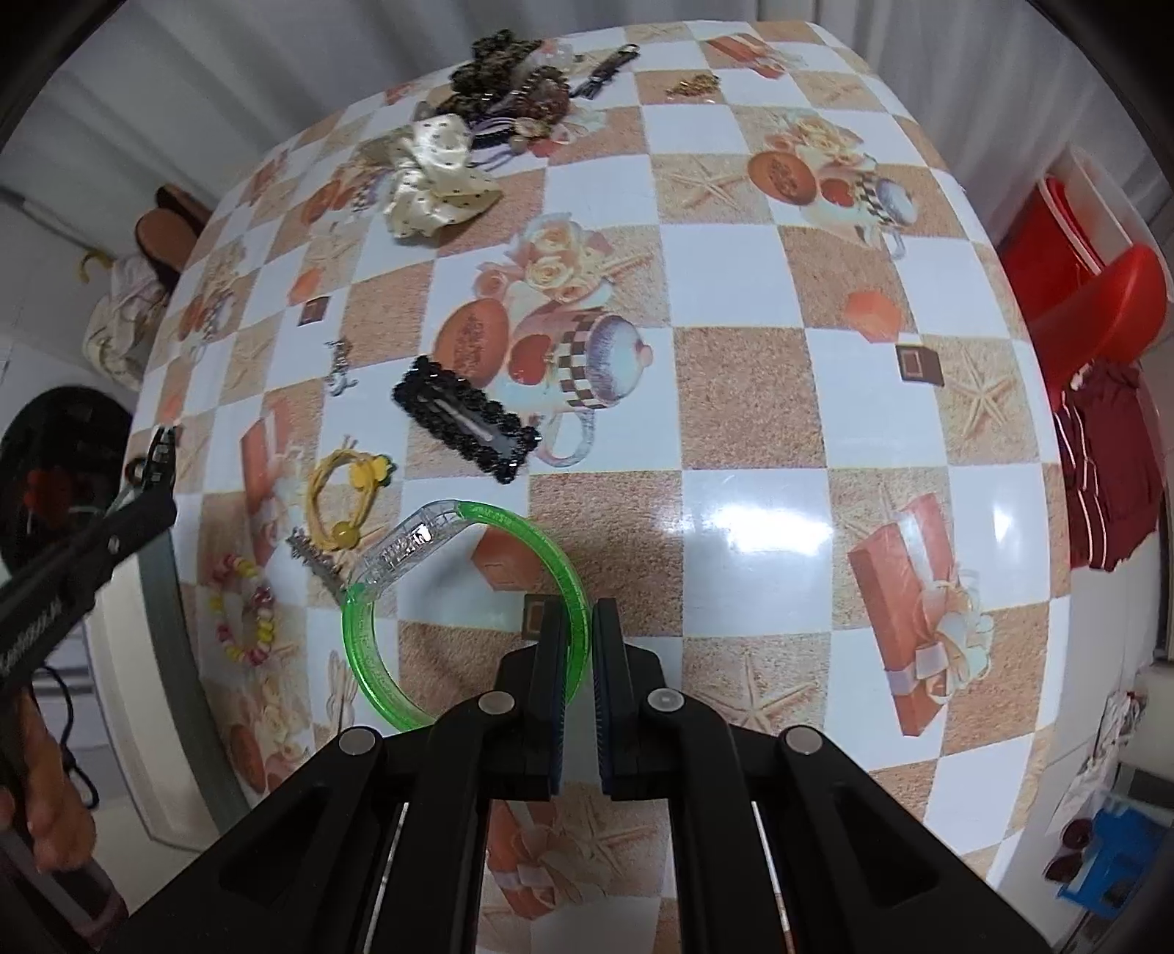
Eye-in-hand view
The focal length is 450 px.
Tell me how far into the scene the black hair clip at pixel [442, 402] sits, measured from the camera. In centimetres, please.
20.1 centimeters

How wide do my fingers need to spread to hold the black hair clip at pixel [442, 402] in centimetres?
2.9 centimeters

